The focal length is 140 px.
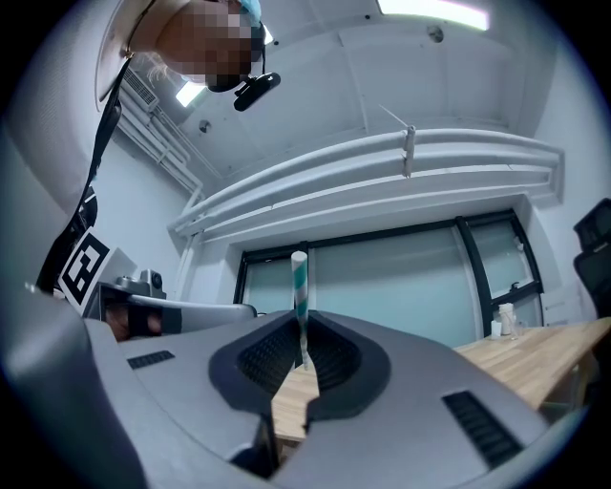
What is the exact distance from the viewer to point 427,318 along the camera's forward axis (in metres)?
0.891

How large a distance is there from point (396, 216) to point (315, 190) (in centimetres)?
72.6

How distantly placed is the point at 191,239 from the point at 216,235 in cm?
40.5

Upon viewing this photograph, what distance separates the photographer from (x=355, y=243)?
4.675ft

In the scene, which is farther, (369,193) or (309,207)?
(309,207)

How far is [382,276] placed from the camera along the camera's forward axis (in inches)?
46.90

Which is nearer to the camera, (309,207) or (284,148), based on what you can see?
(309,207)

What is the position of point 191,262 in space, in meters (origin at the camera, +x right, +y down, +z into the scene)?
(-1.578, 0.270, 1.654)

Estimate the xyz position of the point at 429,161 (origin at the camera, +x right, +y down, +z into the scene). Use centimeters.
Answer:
(91.3, -60.1, 79.4)

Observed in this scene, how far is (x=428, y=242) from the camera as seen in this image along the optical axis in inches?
44.49

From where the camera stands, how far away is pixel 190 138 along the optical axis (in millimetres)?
1647

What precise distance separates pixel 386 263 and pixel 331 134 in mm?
1820

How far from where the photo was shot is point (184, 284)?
1.531 m

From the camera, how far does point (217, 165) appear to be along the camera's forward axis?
2.152 meters

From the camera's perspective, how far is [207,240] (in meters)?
1.956

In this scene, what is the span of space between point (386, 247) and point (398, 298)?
481 millimetres

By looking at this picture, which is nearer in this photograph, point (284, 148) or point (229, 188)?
point (229, 188)

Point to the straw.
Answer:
(299, 287)
